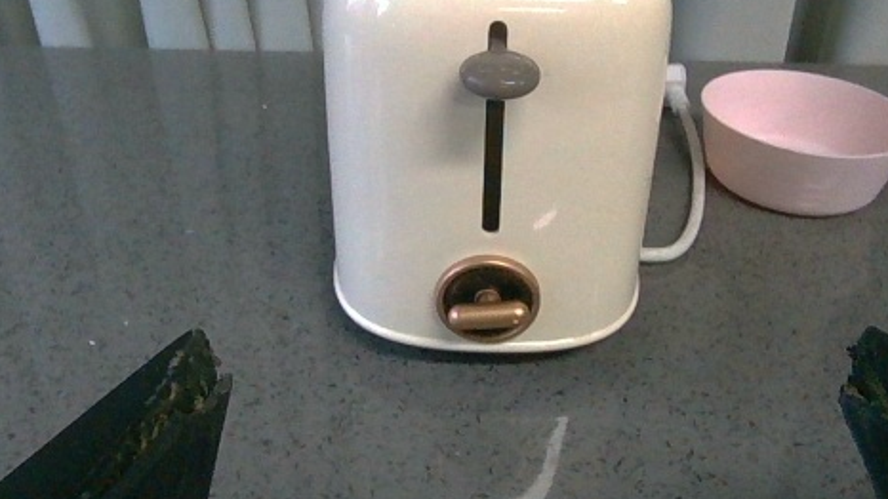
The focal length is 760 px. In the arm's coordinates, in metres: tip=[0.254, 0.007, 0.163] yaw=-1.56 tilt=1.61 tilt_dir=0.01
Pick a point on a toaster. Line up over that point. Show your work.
Toaster: at (494, 65)
Spot straight below the gripper: below the image
Gap right in the image ≈ 0.003 m
Gap up in the image ≈ 0.133 m
Image right, in the arm's axes = (cos(yaw), sin(yaw)) = (cos(-1.56), sin(-1.56)) = (0.011, -1.000)
Image up, in the arm's axes = (-sin(yaw), cos(yaw)) = (1.000, 0.011)
Move = gap right × image right + gap up × image up = 0.003 × (0.011, -1.000) + 0.133 × (1.000, 0.011) = (0.133, -0.002) m
Target = tip + move = (0.254, 0.007) + (0.133, -0.002) = (0.387, 0.005) m
Distance to move = √(0.133² + (-0.002)²) = 0.133 m
Lined up before moving (within 0.02 m)? 0.133 ≥ 0.02, so no
